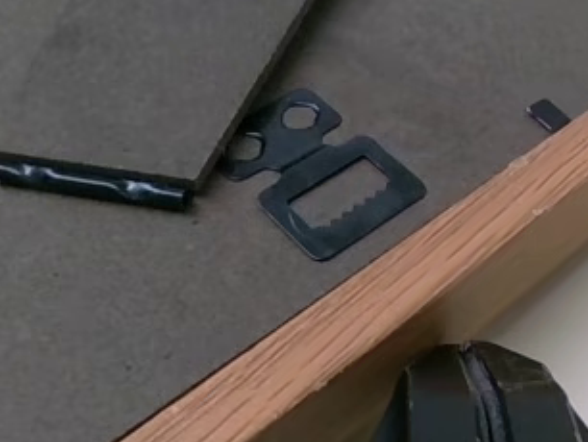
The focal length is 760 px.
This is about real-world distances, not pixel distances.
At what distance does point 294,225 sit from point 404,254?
17mm

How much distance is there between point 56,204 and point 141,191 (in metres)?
0.012

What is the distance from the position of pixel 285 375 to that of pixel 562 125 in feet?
0.203

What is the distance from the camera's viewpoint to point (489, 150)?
0.114 m

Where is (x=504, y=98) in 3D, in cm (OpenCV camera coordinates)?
(3.4, -2.0, 12.1)

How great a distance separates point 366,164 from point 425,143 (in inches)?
0.41

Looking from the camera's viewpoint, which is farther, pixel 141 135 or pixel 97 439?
pixel 141 135

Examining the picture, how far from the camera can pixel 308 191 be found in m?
0.111

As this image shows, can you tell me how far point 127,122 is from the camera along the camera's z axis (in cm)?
11.9

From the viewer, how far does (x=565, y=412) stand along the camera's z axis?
70 mm

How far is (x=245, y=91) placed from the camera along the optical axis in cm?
12.2

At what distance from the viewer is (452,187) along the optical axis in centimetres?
10.9

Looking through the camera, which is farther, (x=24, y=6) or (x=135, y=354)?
(x=24, y=6)

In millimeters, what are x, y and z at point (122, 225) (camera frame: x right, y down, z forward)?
(-24, 1, 109)

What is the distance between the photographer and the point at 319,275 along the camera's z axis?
0.099m

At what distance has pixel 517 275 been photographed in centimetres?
10.3

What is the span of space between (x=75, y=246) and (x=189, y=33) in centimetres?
4.3

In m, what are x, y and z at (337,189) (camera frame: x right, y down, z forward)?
(0.006, -0.004, 0.110)

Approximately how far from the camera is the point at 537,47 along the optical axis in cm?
12.9

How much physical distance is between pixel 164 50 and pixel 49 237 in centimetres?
3.8
